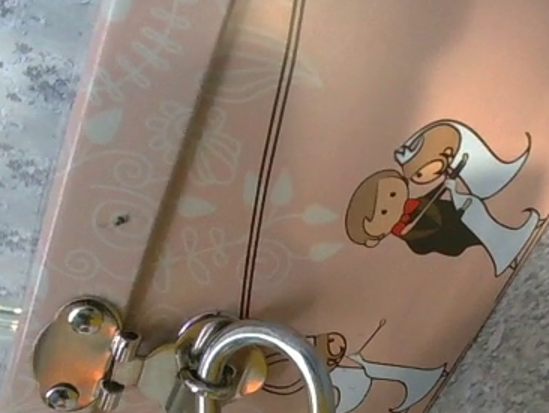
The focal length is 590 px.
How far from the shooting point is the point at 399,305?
0.111m

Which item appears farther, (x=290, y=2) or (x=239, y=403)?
(x=239, y=403)

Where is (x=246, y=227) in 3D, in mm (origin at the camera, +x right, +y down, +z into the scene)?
(-4, 4, 97)

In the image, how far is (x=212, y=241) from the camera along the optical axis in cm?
9.7

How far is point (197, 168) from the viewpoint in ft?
0.299

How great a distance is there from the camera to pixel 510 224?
0.107 m

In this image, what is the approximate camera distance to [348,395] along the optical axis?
4.67 inches

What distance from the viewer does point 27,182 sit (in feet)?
1.955

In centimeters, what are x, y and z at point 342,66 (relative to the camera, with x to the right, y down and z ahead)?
(1.0, -2.1, 9.0)

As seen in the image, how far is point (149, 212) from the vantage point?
0.090 m

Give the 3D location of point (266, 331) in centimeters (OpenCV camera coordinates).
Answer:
(-0.1, 2.0, 9.4)

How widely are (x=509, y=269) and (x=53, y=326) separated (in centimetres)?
8.3

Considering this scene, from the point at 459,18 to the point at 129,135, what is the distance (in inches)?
2.08

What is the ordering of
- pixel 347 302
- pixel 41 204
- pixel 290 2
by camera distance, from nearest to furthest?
pixel 290 2
pixel 347 302
pixel 41 204

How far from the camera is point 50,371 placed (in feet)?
0.318

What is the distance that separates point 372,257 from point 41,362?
5.9cm

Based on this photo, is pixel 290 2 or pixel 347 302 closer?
pixel 290 2

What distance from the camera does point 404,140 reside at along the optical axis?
0.317 ft

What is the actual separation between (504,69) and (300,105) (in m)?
0.035

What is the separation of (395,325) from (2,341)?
74.3cm

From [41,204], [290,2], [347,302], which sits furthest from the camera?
[41,204]

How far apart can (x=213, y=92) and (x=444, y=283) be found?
0.186ft
